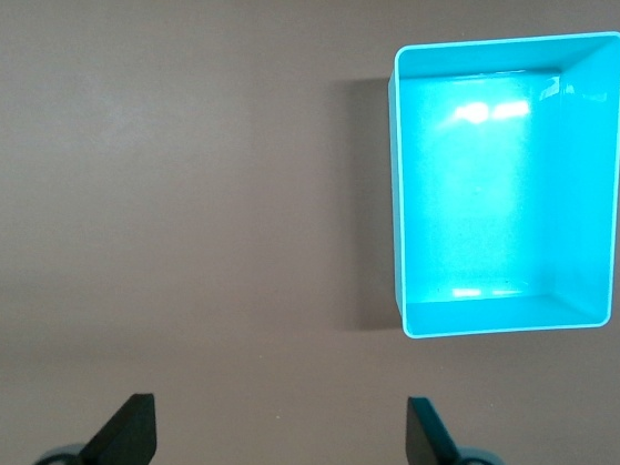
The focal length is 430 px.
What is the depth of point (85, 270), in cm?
59.2
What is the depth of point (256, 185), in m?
0.572
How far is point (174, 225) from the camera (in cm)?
58.1
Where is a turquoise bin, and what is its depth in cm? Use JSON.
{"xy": [612, 182], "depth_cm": 47.8}
